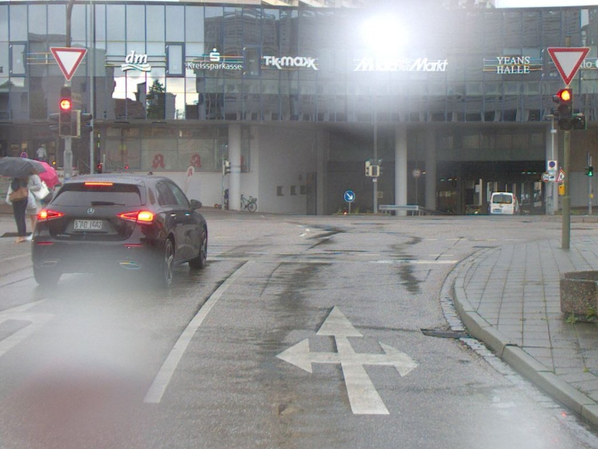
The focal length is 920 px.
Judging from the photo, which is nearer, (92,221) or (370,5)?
(92,221)

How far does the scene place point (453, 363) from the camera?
7866 mm

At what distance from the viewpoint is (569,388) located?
6.79 m

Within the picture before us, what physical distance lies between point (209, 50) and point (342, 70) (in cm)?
863

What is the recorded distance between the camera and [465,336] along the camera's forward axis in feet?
31.6

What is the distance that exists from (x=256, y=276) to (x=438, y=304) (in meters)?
3.40

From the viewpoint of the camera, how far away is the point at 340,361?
7782 millimetres

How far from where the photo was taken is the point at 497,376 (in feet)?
24.5

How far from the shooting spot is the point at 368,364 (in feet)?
25.1

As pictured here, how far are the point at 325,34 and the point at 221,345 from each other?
170 ft

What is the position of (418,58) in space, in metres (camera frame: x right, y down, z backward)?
(7.68, -10.13, -58.83)

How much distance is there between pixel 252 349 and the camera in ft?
27.0

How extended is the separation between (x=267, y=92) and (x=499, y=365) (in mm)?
50840

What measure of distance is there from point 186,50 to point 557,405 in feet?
171

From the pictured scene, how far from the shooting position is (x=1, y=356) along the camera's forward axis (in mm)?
7575

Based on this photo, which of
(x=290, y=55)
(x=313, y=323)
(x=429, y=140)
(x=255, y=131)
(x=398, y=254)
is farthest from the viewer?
(x=429, y=140)

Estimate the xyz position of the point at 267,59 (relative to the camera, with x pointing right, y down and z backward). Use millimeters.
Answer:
(-1976, -9879, -57451)

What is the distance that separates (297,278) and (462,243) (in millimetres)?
7842

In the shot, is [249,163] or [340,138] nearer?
[249,163]

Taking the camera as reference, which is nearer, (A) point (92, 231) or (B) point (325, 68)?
(A) point (92, 231)

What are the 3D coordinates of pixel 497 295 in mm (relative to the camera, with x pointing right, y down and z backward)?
(2424, 824, -11329)

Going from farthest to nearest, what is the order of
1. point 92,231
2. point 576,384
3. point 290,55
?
point 290,55
point 92,231
point 576,384

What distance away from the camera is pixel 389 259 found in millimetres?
16185
